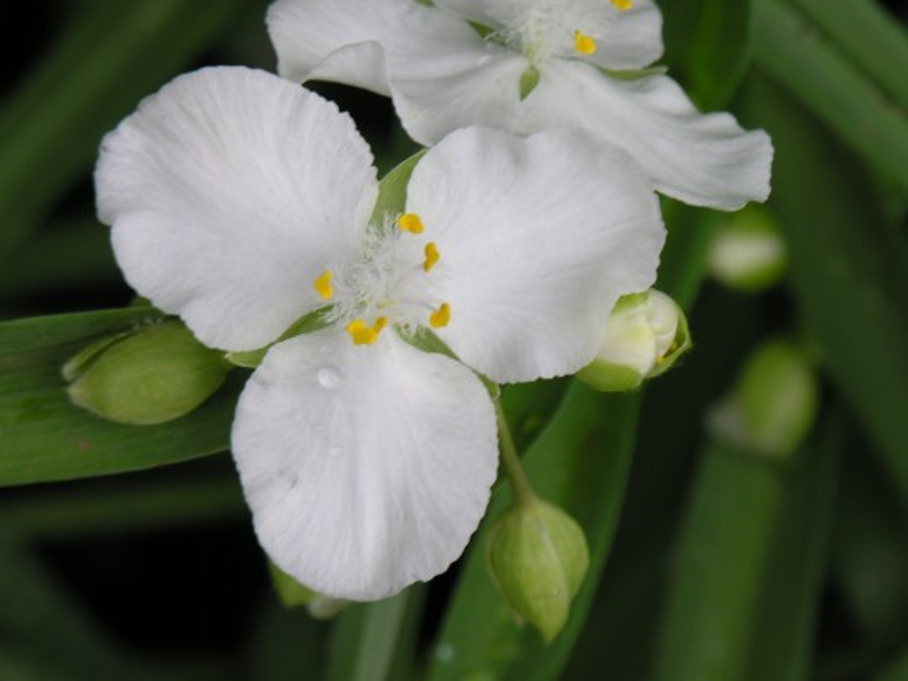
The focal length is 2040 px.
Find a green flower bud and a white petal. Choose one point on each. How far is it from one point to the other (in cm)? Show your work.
Green flower bud: pixel (145, 374), depth ≈ 16.3 cm
White petal: pixel (234, 199), depth ≈ 16.0 cm
Offset in the image plane ≈ 1.6 cm
Depth offset = 16.3 − 16.0 = 0.3 cm
Distance = √(offset in the image plane² + depth offset²) = √(1.6² + 0.3²) = 1.6 cm
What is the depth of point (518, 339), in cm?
16.2
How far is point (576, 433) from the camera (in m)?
0.194
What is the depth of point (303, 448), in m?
0.157
